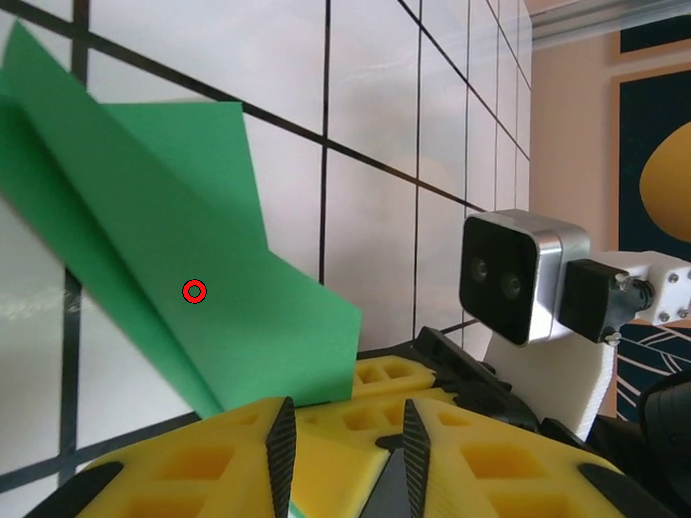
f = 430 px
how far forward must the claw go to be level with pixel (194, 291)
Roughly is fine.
3 cm

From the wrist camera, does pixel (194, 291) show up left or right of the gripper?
left

